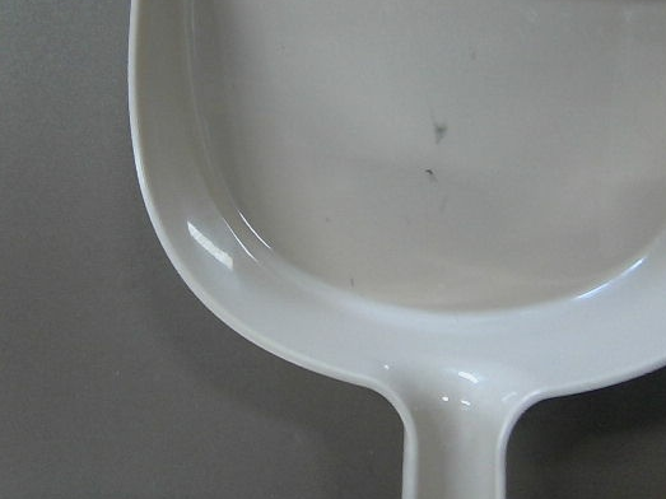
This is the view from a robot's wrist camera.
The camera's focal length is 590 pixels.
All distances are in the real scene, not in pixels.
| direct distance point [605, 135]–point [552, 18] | 4.8 centimetres |
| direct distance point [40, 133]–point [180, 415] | 12.8 centimetres |
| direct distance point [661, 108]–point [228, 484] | 22.5 centimetres |
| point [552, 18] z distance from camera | 21.9 centimetres |
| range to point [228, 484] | 24.3 centimetres |
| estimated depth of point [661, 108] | 21.8 centimetres |
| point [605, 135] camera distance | 22.0 centimetres |
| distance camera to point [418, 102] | 22.5 centimetres |
